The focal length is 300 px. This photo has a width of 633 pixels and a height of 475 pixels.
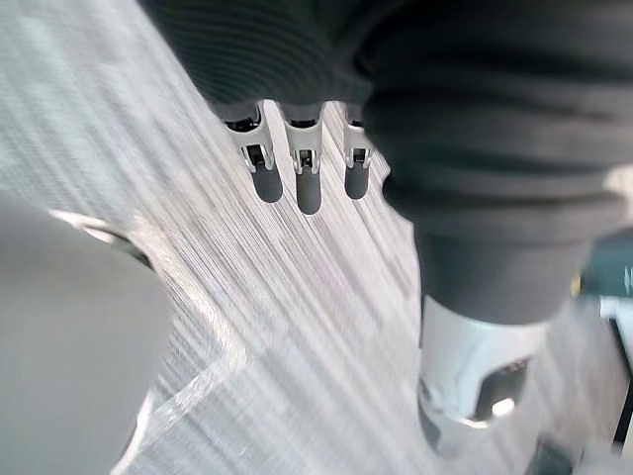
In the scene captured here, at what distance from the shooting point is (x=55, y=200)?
422mm

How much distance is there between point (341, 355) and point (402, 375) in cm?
20.9

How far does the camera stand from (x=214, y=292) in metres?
0.537

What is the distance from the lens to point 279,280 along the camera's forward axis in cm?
60.7

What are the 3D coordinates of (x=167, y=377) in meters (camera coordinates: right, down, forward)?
(-0.259, 0.212, 0.492)

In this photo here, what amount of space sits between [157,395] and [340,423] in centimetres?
39.6

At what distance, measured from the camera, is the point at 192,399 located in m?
0.512

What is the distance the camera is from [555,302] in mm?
62

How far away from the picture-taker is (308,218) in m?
0.649

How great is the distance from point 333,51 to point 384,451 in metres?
0.885

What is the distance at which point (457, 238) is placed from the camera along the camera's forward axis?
0.062 meters

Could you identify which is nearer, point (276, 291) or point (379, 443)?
point (276, 291)

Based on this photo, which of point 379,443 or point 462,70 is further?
point 379,443

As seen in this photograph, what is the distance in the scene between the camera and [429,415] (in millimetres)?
78

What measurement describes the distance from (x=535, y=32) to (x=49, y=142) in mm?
580

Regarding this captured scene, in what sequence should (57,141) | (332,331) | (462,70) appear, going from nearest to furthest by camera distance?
(462,70) → (57,141) → (332,331)

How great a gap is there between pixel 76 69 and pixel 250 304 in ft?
1.500

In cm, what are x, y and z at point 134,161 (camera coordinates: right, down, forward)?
(-30.4, -13.7, 47.5)

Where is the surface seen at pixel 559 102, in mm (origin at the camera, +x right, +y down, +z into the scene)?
(36, -22, 45)

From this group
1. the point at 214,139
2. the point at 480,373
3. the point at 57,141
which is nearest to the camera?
the point at 480,373

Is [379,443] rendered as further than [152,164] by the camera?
Yes

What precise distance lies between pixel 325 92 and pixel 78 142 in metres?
0.528

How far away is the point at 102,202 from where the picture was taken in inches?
17.77
